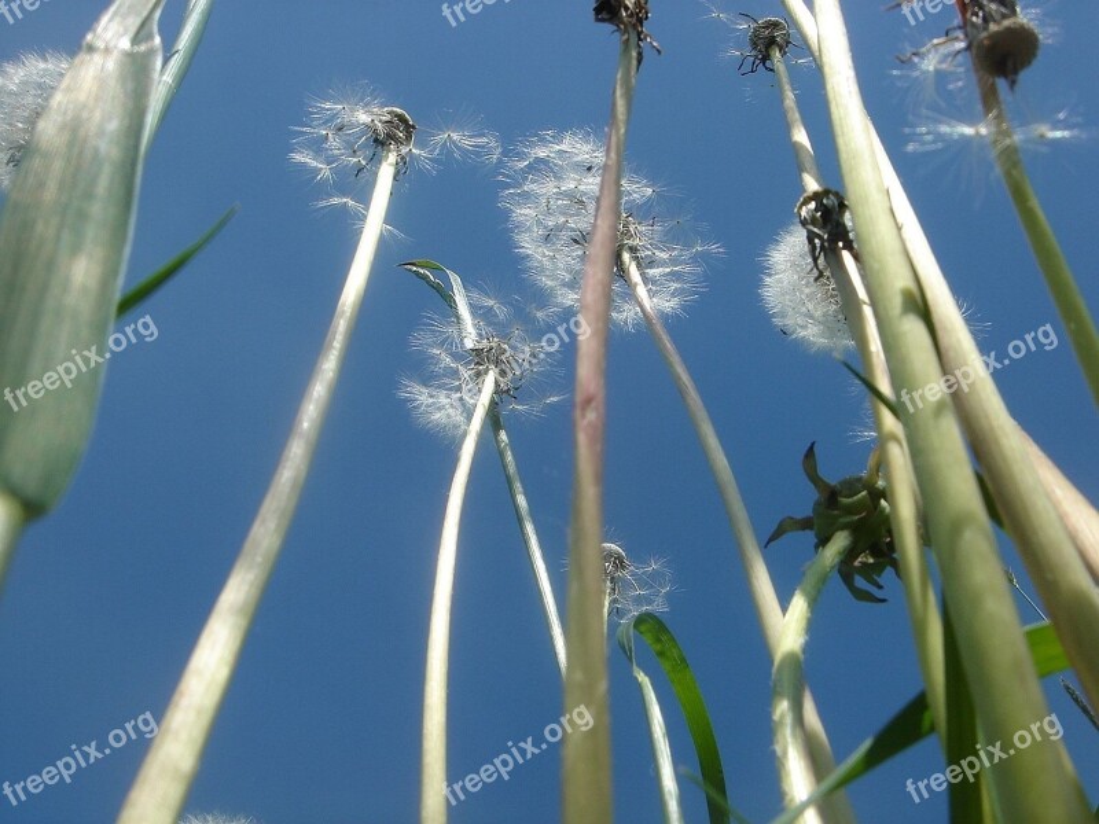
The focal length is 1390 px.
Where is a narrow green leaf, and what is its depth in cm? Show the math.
Position in the image: (171, 267)
Edges: (116, 315), (239, 208)
Apparent span = sqrt((239 - 116)**2 + (315 - 208)**2) = 163 px
Real span ~ 3.7 cm
Distance = focal length * real span / apparent span = 1390 * 3.7 / 163 = 31.6 cm
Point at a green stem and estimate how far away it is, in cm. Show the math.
Position in the image: (886, 427)
Edges: (776, 48), (941, 729)
Apparent span = sqrt((941 - 776)**2 + (729 - 48)**2) = 701 px
Real span ~ 16.2 cm
Distance = focal length * real span / apparent span = 1390 * 16.2 / 701 = 32.1 cm
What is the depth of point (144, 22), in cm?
29.7
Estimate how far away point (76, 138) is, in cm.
27.4
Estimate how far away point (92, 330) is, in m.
0.258
